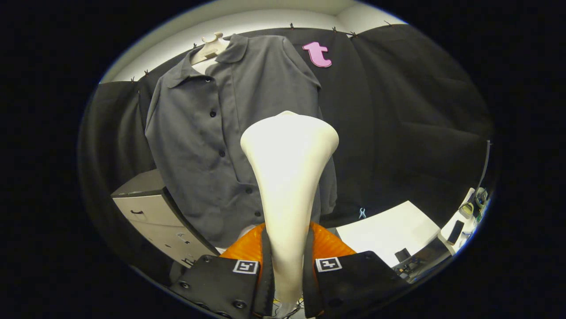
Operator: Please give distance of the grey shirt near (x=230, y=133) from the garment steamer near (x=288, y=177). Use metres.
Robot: Approximately 0.228 m.
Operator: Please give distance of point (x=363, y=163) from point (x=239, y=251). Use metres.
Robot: Approximately 1.148 m.
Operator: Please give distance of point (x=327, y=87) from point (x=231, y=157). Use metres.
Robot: Approximately 0.875 m.
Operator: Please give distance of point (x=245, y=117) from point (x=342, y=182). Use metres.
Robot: Approximately 1.029 m.
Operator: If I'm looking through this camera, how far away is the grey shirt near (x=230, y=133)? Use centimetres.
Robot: Around 28.9 cm.
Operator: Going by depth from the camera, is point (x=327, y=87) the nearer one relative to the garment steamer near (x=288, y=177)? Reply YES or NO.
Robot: NO
